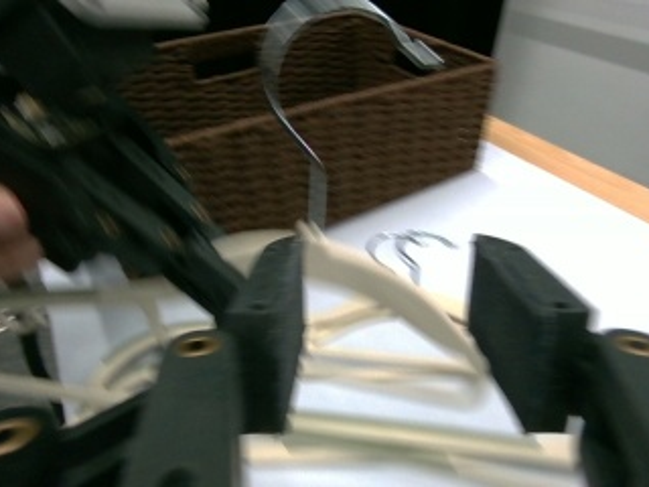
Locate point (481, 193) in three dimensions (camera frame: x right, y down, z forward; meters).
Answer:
(0.165, -0.052, 0.454)

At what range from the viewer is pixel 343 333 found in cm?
32.6

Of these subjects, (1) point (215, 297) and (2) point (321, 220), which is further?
(2) point (321, 220)

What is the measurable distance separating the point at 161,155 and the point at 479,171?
38.0 centimetres

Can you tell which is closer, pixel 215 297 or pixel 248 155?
pixel 215 297

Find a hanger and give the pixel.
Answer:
(368,279)

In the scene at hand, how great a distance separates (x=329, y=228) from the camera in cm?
42.2

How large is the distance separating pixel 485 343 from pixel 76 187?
148 millimetres

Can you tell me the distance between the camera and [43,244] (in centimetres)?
16.0

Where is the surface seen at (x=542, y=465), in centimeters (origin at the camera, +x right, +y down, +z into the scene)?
(12.5, 12.7, 24.4)

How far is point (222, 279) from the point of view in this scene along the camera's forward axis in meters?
0.182

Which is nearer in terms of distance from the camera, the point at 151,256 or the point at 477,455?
the point at 151,256

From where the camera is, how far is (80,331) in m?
0.344

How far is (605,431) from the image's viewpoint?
62 mm

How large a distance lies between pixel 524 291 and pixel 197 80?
0.545 meters

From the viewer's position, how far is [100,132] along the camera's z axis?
0.604 ft

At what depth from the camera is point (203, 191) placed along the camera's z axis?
13.51 inches

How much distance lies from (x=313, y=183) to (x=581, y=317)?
327 mm
